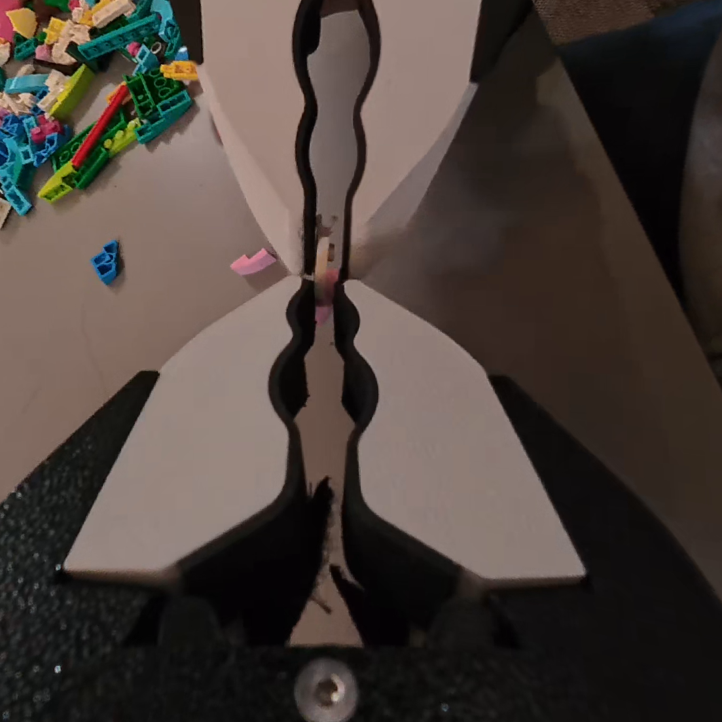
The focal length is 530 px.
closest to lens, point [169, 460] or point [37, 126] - point [169, 460]
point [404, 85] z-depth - 4.6 in
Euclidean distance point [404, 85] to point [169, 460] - 3.7 in
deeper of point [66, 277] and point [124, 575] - point [66, 277]
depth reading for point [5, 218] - 10.7 in
